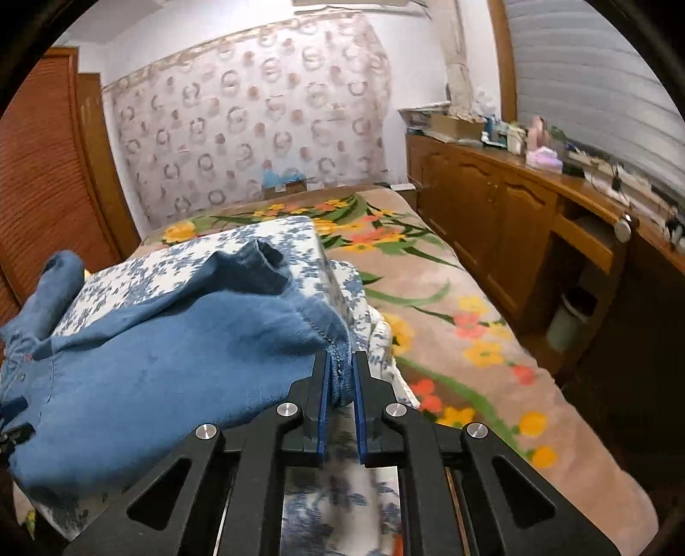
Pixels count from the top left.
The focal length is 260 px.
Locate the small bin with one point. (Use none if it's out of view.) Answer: [570, 317]
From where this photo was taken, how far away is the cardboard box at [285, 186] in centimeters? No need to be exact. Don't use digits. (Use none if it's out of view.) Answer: One hundred seventy-eight centimetres.
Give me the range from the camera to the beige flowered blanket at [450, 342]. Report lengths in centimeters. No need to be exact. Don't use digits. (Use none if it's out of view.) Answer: Fifty-one centimetres.
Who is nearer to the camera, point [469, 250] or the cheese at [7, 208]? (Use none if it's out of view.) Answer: none
